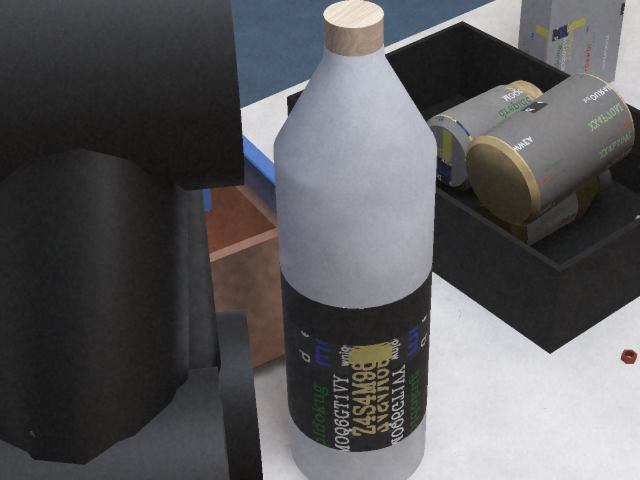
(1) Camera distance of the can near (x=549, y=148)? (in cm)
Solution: 85.7
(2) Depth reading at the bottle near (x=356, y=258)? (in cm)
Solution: 64.4
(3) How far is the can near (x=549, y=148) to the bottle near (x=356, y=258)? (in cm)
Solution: 26.7
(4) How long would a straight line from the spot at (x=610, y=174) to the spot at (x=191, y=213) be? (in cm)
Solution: 62.2
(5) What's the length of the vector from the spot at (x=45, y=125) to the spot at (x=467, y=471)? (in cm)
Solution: 50.1
